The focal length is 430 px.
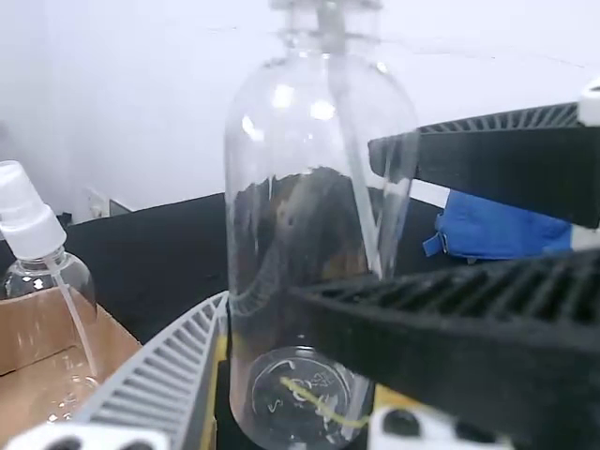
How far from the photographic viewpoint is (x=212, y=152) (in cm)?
108.7

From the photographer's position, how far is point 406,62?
710 mm

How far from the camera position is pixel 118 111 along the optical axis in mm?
1308

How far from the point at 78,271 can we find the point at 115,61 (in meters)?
1.218

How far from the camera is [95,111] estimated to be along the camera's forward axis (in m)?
1.393

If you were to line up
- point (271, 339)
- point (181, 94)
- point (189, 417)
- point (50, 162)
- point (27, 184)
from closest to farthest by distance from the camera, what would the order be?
point (189, 417) < point (271, 339) < point (27, 184) < point (181, 94) < point (50, 162)

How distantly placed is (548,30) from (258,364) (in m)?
0.657

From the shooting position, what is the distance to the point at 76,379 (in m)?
0.233

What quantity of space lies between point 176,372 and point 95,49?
141.7cm

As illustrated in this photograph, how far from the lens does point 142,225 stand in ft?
1.663

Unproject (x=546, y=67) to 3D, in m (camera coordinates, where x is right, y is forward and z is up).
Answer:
(0.353, 0.587, 0.211)

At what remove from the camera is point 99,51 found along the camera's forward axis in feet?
4.153

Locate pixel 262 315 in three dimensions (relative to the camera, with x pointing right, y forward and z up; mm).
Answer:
(-7, 109, -24)

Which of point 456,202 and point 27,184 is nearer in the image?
point 27,184

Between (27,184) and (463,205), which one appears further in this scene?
(463,205)

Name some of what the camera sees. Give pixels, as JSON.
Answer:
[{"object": "bottle", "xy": [319, 235]}]

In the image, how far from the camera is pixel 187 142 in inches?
44.83

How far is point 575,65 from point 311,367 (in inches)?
25.16
